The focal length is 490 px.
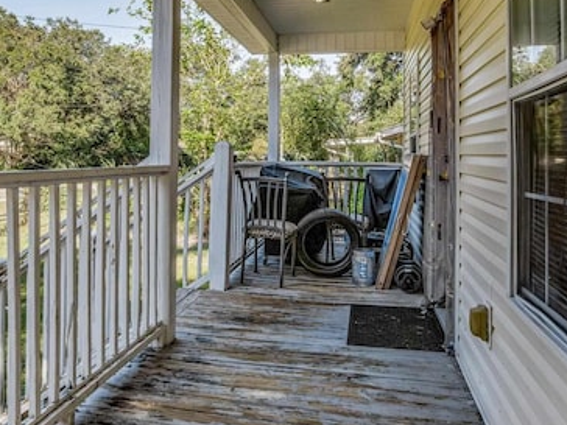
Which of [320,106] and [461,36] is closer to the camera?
[461,36]

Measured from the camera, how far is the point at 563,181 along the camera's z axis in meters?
1.59

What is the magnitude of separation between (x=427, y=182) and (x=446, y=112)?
795 mm

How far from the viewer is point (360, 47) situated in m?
6.66

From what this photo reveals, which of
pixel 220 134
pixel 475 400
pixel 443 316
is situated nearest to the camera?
pixel 475 400

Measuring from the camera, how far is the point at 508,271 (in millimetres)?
2047

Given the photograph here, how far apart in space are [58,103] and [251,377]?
13.8m

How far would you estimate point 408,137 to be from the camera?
21.1 feet

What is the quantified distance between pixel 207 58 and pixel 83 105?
14.7 ft

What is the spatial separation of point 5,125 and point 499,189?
14392 millimetres

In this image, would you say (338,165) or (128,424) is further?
(338,165)

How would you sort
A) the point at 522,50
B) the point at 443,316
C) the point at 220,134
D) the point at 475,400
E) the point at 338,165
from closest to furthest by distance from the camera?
the point at 522,50 → the point at 475,400 → the point at 443,316 → the point at 338,165 → the point at 220,134

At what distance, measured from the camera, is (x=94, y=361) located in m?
2.34

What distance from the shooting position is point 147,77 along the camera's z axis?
50.4ft

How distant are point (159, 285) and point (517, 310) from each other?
1932mm

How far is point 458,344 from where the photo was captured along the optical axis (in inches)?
114

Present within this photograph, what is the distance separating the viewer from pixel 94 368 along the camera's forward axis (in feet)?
7.60

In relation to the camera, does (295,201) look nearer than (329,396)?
No

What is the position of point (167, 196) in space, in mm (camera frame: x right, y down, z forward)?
(-707, -97, 2942)

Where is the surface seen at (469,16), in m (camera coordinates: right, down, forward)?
(0.99, -1.05, 2.62)

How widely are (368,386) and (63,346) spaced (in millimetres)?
1482

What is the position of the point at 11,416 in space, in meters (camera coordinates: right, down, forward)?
(-0.99, 0.74, 1.78)

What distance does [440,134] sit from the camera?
141 inches
